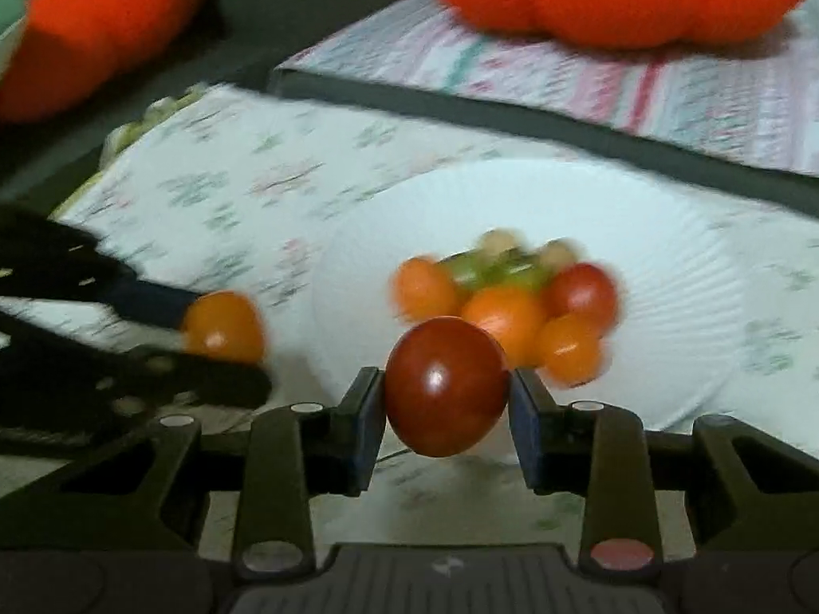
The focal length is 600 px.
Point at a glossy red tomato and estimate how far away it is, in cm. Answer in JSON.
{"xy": [446, 386], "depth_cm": 13.8}
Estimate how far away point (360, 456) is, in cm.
10.1
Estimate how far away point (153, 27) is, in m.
0.516
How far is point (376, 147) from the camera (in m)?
0.448
